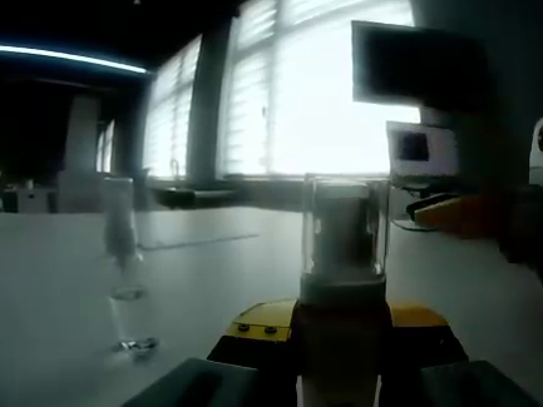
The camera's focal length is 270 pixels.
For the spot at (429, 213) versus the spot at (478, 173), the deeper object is the spot at (478, 173).
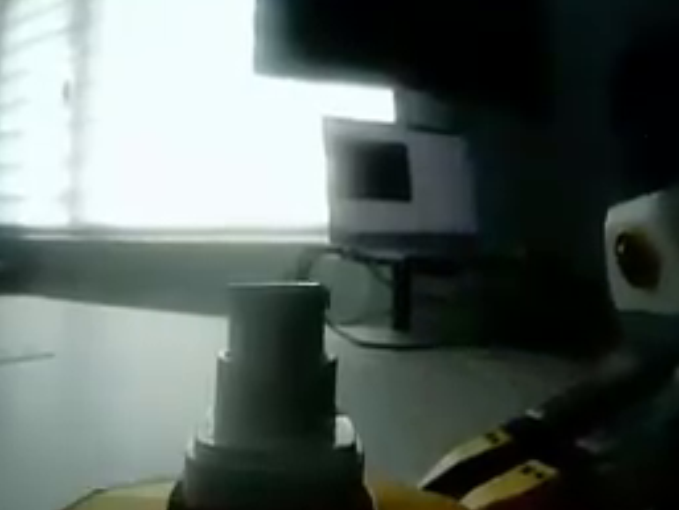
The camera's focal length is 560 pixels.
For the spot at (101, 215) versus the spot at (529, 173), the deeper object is the spot at (101, 215).
